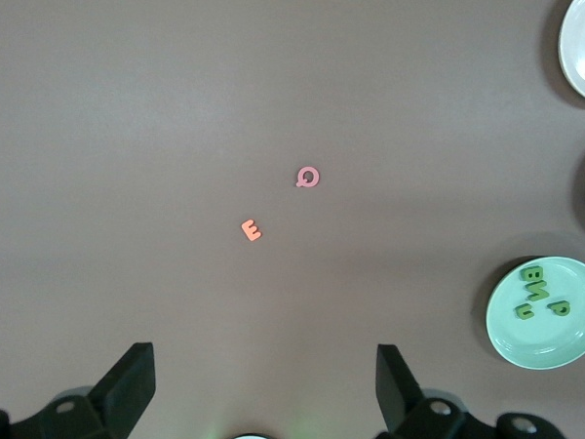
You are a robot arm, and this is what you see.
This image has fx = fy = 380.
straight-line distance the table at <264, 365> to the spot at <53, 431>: 0.606 m
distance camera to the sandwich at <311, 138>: no sandwich visible
